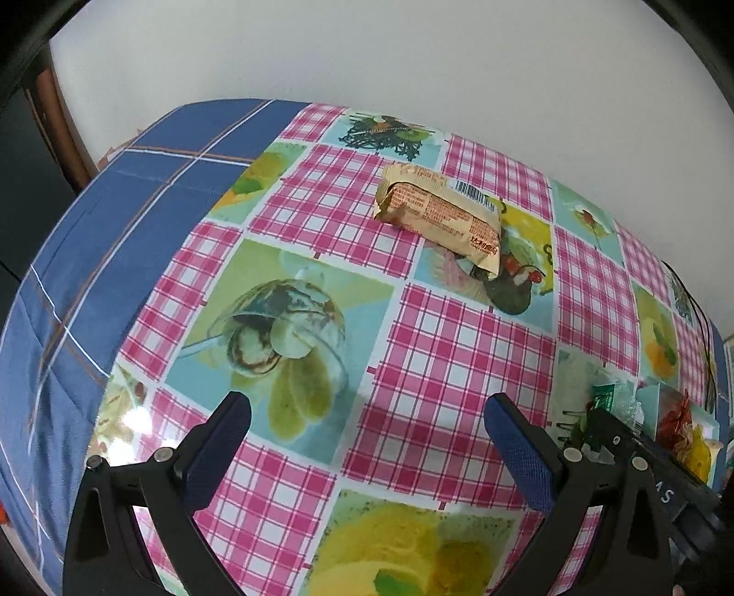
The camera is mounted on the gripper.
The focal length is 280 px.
In the comparison between the point at (246, 412) and the point at (568, 300), the closer to the camera is the point at (246, 412).
The Euclidean distance from the point at (246, 412) to the point at (430, 415) measures 9.9 centimeters.
In the depth comparison of the point at (524, 247) and the point at (430, 415), the closer one is the point at (430, 415).
In camera coordinates, the point at (567, 138) has a depth of 21.0 centimeters.
The range from the camera to the point at (303, 480) is 12.8 centimeters.
The point at (600, 343) is at a depth of 17.5 centimeters.
